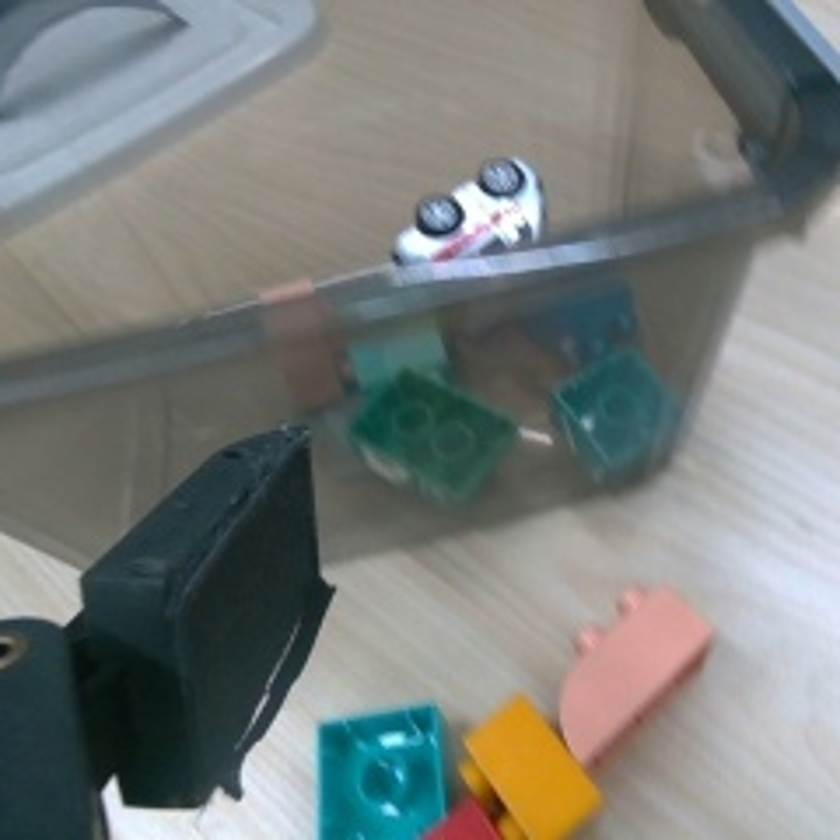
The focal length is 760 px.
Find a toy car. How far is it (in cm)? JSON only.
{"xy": [484, 218], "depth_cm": 26.9}
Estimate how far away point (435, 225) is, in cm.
26.3
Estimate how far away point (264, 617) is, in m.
0.079
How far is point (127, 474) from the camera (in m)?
0.172
